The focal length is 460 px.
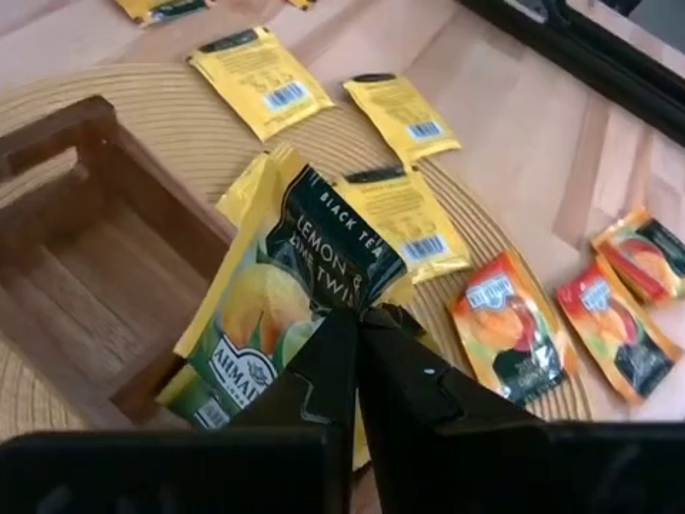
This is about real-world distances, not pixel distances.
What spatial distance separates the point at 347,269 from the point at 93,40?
24.5 cm

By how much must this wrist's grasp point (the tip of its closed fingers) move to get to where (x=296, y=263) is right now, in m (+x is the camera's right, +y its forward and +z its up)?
(-0.017, 0.009, 0.016)

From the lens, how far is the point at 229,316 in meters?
0.127

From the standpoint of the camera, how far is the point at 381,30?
1.202 ft

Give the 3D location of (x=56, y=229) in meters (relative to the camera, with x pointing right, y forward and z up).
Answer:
(-0.117, 0.182, 0.011)

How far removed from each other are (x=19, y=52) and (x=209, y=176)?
0.125 meters

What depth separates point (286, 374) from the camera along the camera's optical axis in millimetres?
72

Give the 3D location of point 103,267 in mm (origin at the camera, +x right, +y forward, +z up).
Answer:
(-101, 190, -4)

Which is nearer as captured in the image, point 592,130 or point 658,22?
point 592,130

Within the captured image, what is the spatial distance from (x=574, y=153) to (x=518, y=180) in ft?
0.252

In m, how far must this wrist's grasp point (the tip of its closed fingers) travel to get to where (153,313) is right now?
0.116

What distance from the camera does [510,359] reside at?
24.3 cm

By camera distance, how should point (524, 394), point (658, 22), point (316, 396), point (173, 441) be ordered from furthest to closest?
point (658, 22) → point (524, 394) → point (316, 396) → point (173, 441)

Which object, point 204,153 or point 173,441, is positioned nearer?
point 173,441

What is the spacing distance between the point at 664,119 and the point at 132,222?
46.0 centimetres

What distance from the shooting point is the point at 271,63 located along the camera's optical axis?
0.948ft

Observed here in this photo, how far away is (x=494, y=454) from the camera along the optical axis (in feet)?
0.139

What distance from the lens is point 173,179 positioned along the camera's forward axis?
174 mm

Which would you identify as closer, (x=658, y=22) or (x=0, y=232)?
(x=0, y=232)

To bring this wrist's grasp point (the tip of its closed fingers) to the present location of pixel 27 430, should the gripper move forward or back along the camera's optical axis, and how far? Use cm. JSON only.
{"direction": "forward", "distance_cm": 5.0}

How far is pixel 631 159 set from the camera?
0.397 meters

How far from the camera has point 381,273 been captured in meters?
0.111

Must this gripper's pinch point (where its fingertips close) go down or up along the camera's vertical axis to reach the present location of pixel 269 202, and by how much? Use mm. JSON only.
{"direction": "up", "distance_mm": 32}

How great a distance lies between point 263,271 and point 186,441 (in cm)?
9.0

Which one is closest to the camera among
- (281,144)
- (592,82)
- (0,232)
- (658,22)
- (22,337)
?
(22,337)

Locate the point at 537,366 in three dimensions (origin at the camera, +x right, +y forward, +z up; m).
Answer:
(0.101, 0.248, -0.057)

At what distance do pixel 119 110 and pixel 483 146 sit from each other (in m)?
0.239
